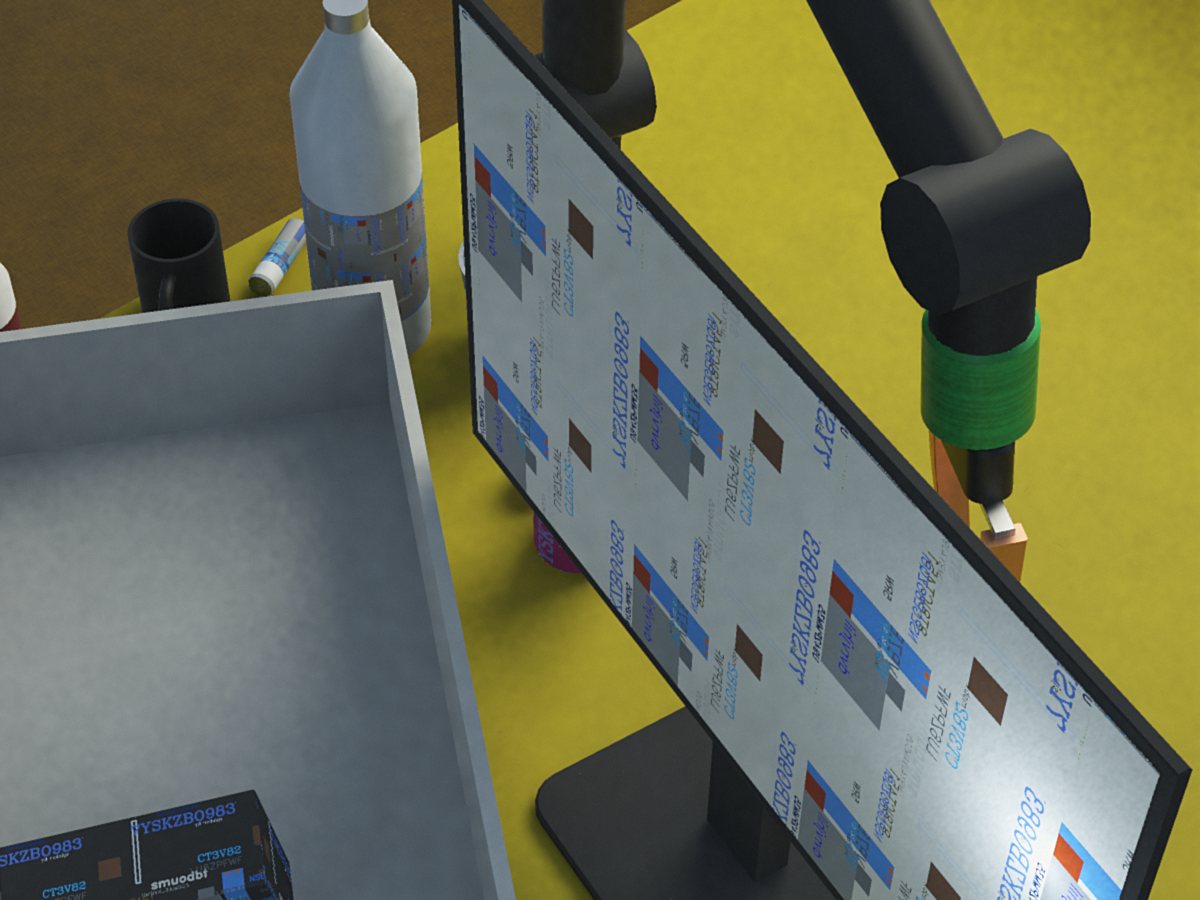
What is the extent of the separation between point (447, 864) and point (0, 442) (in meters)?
0.479

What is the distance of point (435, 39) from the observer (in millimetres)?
3294

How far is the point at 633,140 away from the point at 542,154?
683 mm

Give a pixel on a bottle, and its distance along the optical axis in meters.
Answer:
[362,165], 1.697 meters

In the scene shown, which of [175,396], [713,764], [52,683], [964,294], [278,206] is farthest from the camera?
[278,206]

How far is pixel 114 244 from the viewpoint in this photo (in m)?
3.033

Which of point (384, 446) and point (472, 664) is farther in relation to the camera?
point (384, 446)

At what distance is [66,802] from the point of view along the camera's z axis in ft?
5.222

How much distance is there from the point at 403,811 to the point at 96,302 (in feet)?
4.979

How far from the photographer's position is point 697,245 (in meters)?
1.224

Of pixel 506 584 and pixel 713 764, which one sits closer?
pixel 713 764

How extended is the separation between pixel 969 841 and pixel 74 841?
1.792ft

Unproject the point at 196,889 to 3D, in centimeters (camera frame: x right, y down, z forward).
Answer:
(-23.3, 25.4, 142.0)

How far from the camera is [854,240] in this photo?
6.372 feet

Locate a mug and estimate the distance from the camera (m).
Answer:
(177, 256), 1.880 m

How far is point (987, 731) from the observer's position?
115.6 centimetres

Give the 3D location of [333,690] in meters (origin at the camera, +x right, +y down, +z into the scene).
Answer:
(-0.179, 0.162, 1.651)

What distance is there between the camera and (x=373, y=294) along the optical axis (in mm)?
1734

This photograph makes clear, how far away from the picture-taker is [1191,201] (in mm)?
1975
